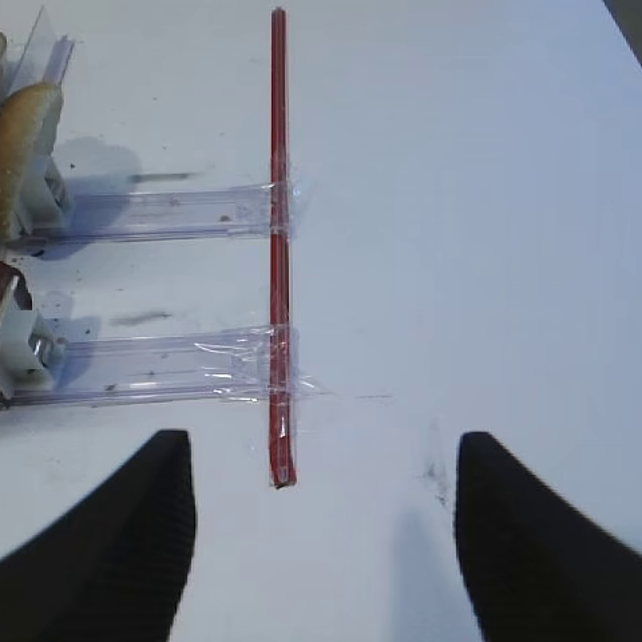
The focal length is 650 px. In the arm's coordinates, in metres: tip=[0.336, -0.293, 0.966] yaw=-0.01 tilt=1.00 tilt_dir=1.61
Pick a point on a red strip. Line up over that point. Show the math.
Red strip: pixel (278, 241)
Where the gripper would land: (351, 637)
Offset right in the image ≈ -0.039 m
Offset up in the image ≈ 0.211 m
Image right, in the arm's axes = (cos(yaw), sin(yaw)) = (cos(-0.01), sin(-0.01)) = (1.000, -0.010)
Image up, in the arm's axes = (-sin(yaw), cos(yaw)) = (0.010, 1.000)
Move = offset right × image right + offset up × image up = -0.039 × (1.000, -0.010) + 0.211 × (0.010, 1.000) = (-0.037, 0.211) m
New position = tip + move = (0.336, -0.293) + (-0.037, 0.211) = (0.299, -0.082) m
Distance to move = √((-0.037)² + 0.211²) = 0.214 m
Already lined up (within 0.02 m)? 0.214 ≥ 0.02, so no
